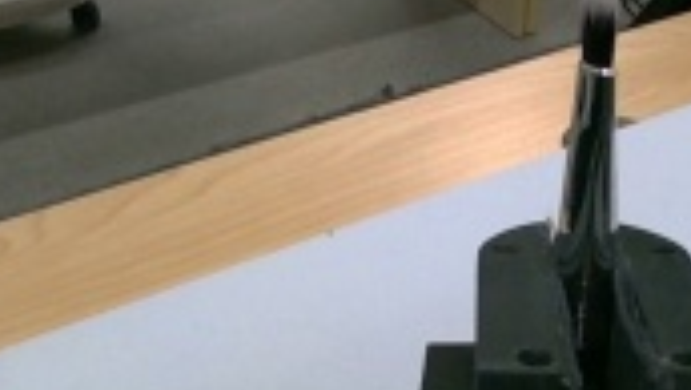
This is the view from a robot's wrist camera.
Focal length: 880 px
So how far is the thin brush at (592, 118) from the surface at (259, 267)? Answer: 0.232 metres.
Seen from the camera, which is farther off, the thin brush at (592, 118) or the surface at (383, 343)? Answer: The surface at (383, 343).
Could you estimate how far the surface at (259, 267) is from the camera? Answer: 0.313 metres.
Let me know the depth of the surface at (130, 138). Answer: 1.524 metres.
